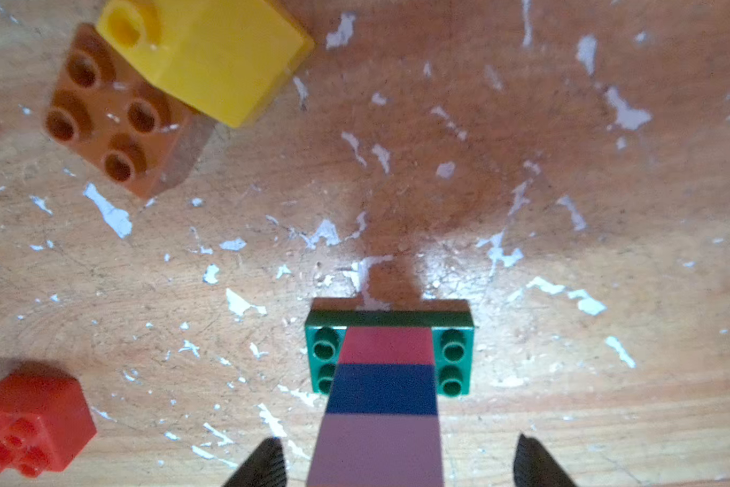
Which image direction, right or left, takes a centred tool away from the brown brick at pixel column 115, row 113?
right

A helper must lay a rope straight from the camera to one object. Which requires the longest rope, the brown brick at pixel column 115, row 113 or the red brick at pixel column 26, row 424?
the red brick

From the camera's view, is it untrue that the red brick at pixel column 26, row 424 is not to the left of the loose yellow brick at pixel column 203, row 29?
yes

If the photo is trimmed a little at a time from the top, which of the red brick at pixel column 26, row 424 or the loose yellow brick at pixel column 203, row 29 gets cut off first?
the loose yellow brick

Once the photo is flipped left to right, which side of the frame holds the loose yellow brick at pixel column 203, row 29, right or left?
right

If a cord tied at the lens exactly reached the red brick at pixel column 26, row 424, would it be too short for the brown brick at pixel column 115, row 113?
no

